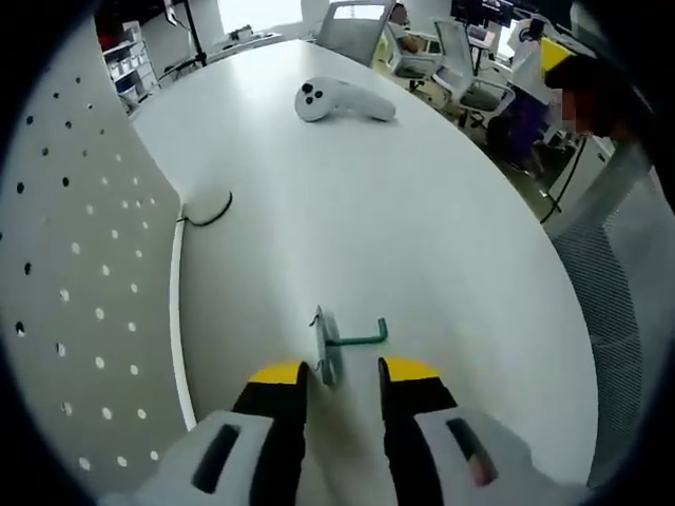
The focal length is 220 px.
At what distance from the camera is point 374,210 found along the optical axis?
176mm

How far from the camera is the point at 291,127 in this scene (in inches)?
9.70

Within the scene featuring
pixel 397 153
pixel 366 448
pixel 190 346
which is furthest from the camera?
pixel 397 153

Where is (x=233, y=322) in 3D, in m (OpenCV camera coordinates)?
(-0.074, 0.044, 0.136)

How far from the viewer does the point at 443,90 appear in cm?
99.1

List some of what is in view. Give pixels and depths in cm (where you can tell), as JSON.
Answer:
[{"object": "pegboard", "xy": [74, 306]}, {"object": "hook", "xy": [353, 339], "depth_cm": 12.8}, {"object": "table", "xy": [421, 211], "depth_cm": 17.5}, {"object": "controller", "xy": [343, 100], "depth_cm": 22.6}, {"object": "office chair", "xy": [622, 316]}]

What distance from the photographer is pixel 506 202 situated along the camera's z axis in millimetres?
181

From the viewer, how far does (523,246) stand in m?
0.157

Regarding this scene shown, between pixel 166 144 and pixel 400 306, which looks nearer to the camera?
pixel 400 306

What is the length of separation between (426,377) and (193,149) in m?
0.369

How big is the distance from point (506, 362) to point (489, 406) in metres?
0.034

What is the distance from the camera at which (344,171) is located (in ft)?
0.653

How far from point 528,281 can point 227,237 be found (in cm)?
26.1

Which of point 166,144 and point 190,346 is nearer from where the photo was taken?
point 190,346

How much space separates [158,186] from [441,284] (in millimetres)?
245

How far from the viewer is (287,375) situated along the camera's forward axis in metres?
0.090

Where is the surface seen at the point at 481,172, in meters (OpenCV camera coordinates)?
(0.159, -0.097, 0.202)

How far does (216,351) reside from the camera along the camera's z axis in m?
0.126
